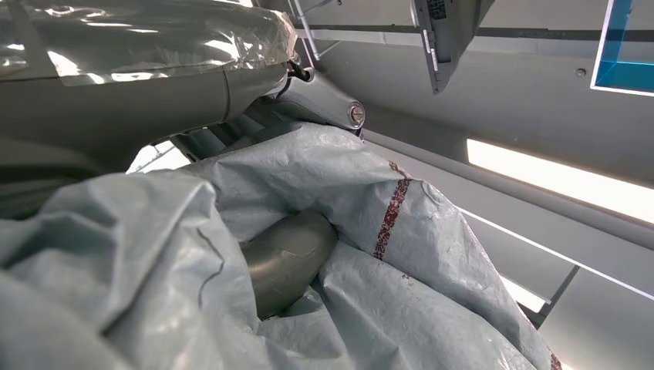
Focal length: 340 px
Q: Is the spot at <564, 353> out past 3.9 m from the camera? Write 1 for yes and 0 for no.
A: 0
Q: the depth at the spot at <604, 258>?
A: 2.18 m
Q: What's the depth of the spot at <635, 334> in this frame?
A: 1.97 m
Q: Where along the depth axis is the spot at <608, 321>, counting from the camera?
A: 2.07 m
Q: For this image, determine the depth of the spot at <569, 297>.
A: 2.26 m
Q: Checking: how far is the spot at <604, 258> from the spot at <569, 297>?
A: 0.34 m
